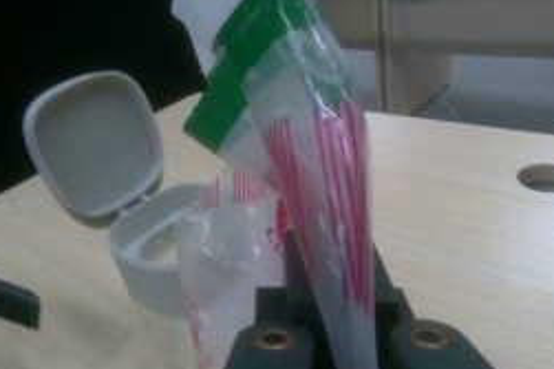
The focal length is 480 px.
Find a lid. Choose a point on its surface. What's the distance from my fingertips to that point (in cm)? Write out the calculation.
Where the fingertips would meet: at (315, 253), depth ≈ 11.2 cm
Lid: at (91, 129), depth ≈ 27.0 cm
Forward = object depth - fingertip depth = 27.0 - 11.2 = 15.8 cm
Right of the fingertips ≈ -11.4 cm
Down from the fingertips ≈ -6.1 cm
Distance = √(forward² + right² + down²) = √(15.8² + (-11.4)² + (-6.1)²) = 20.4 cm
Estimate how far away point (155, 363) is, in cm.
32.5
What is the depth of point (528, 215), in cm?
38.4
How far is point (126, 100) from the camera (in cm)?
28.3
